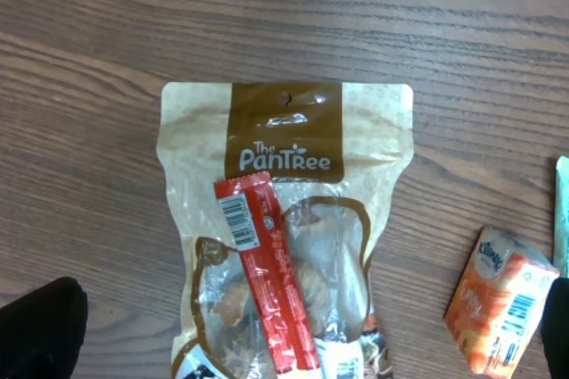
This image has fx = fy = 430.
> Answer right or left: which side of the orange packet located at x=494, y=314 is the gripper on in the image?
Left
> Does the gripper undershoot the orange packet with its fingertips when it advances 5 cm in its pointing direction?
Yes
